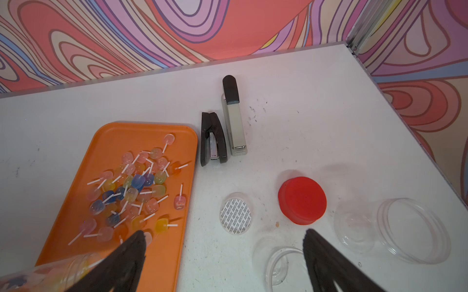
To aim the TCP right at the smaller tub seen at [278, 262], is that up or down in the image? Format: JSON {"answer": "down"}
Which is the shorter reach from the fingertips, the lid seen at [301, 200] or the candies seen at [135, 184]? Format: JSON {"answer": "lid"}
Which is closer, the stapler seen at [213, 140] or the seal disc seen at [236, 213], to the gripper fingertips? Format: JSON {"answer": "seal disc"}
